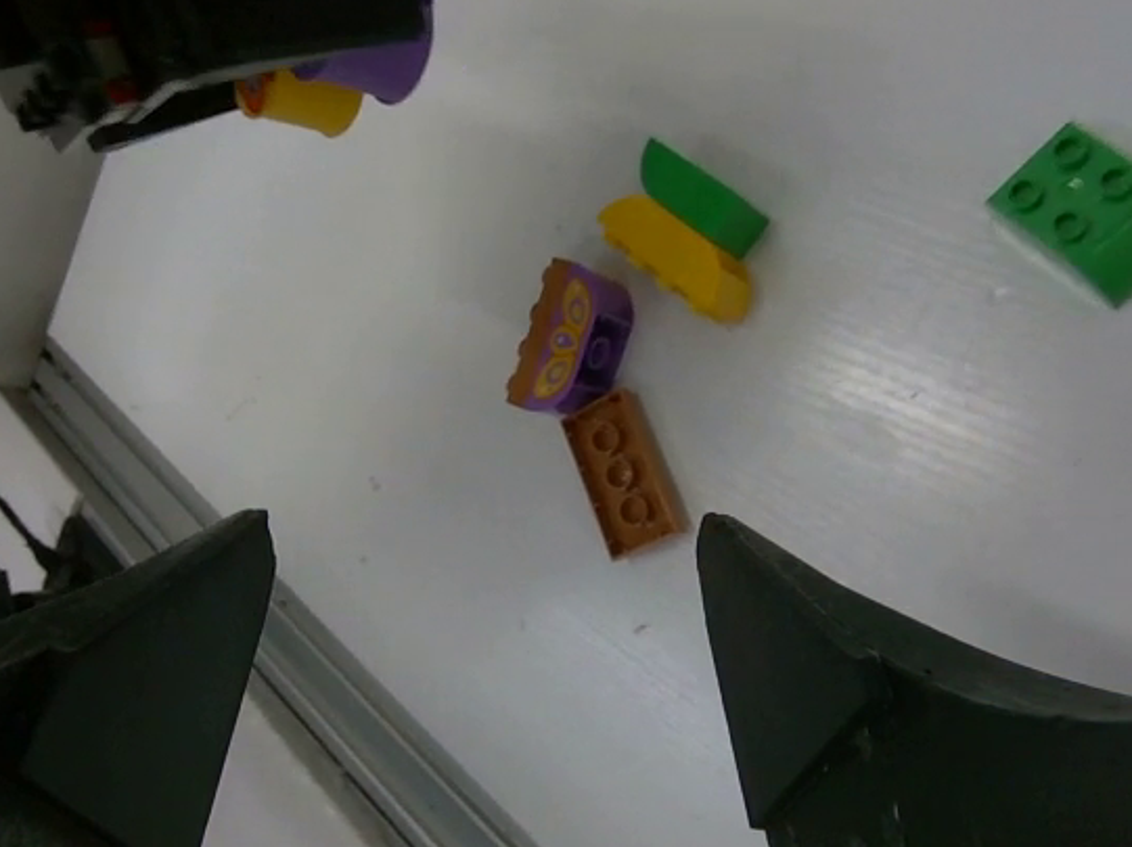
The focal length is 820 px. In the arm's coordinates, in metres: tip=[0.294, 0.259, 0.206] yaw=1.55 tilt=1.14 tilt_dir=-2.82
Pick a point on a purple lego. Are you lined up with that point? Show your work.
Purple lego: at (582, 318)
Going straight down, the gripper lands at: (806, 545)
Gap right in the image ~ -0.072 m
Gap up in the image ~ 0.089 m
Image right, in the arm's axes = (cos(yaw), sin(yaw)) = (cos(1.55), sin(1.55)) = (0.021, 1.000)
Image up, in the arm's axes = (-sin(yaw), cos(yaw)) = (-1.000, 0.021)
Move = gap right * image right + gap up * image up = -0.072 * (0.021, 1.000) + 0.089 * (-1.000, 0.021) = (-0.091, -0.070) m
Goal = tip + move = (0.294, 0.259) + (-0.091, -0.070) = (0.203, 0.189) m
Distance to move = sqrt((-0.091)**2 + (-0.070)**2) = 0.115 m
Lined up (within 0.02 m)? 0.115 >= 0.02, so no
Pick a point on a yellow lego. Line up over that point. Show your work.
Yellow lego: at (689, 266)
Going straight down, the gripper lands at: (806, 545)
Gap right in the image ~ -0.026 m
Gap up in the image ~ 0.100 m
Image right, in the arm's axes = (cos(yaw), sin(yaw)) = (cos(1.55), sin(1.55)) = (0.021, 1.000)
Image up, in the arm's axes = (-sin(yaw), cos(yaw)) = (-1.000, 0.021)
Move = gap right * image right + gap up * image up = -0.026 * (0.021, 1.000) + 0.100 * (-1.000, 0.021) = (-0.101, -0.024) m
Goal = tip + move = (0.294, 0.259) + (-0.101, -0.024) = (0.193, 0.235) m
Distance to move = sqrt((-0.101)**2 + (-0.024)**2) = 0.104 m
Lined up to begin with (within 0.02 m)? 0.104 >= 0.02, so no
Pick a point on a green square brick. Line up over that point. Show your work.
Green square brick: at (1089, 203)
Going straight down, the gripper lands at: (806, 545)
Gap right in the image ~ 0.094 m
Gap up in the image ~ 0.099 m
Image right, in the arm's axes = (cos(yaw), sin(yaw)) = (cos(1.55), sin(1.55)) = (0.021, 1.000)
Image up, in the arm's axes = (-sin(yaw), cos(yaw)) = (-1.000, 0.021)
Move = gap right * image right + gap up * image up = 0.094 * (0.021, 1.000) + 0.099 * (-1.000, 0.021) = (-0.097, 0.096) m
Goal = tip + move = (0.294, 0.259) + (-0.097, 0.096) = (0.197, 0.355) m
Distance to move = sqrt((-0.097)**2 + 0.096**2) = 0.136 m
Lined up to begin with (within 0.02 m)? 0.136 >= 0.02, so no
